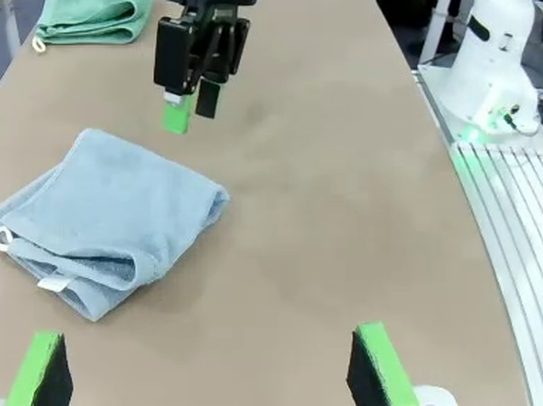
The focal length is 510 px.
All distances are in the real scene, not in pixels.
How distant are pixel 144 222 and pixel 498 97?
673 millimetres

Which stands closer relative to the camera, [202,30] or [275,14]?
[202,30]

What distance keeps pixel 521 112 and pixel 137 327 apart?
2.575 ft

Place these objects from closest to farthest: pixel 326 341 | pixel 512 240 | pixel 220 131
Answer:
pixel 326 341, pixel 220 131, pixel 512 240

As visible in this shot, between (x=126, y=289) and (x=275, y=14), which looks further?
(x=275, y=14)

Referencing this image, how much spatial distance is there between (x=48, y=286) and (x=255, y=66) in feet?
1.40

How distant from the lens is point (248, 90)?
0.66m

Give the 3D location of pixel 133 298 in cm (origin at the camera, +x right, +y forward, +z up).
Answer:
(-12.0, 43.4, -8.4)

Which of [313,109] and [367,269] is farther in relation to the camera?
[313,109]

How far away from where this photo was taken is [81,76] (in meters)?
0.65

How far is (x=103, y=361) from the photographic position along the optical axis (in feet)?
1.27

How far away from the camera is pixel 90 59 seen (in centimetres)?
68.4

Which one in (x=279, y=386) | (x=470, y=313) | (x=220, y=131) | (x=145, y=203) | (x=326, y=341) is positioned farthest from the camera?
(x=220, y=131)

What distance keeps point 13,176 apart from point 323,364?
14.98 inches

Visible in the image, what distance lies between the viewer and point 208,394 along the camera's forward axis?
38.1cm

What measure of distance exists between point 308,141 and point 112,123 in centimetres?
23.6

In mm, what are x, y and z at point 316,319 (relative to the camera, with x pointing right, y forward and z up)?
(41, 441, -101)

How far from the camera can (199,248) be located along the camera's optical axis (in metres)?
0.48

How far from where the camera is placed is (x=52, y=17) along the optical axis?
2.373 feet

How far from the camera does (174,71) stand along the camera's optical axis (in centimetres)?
41.4

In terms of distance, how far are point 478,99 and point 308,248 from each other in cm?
54.9

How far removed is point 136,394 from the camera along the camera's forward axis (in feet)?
1.22

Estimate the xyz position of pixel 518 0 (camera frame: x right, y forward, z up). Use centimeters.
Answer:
(42.6, 75.3, 33.5)
